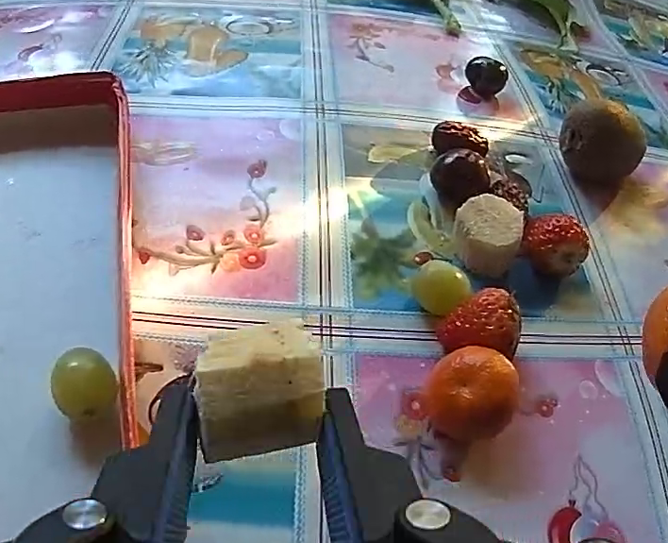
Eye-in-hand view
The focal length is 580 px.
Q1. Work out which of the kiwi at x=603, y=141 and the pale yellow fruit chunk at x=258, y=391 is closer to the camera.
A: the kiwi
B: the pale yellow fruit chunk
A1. B

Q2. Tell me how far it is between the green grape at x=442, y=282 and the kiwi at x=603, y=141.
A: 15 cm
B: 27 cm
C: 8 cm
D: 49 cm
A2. A

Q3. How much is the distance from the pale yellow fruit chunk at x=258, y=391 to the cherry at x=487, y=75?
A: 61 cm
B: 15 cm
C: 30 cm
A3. C

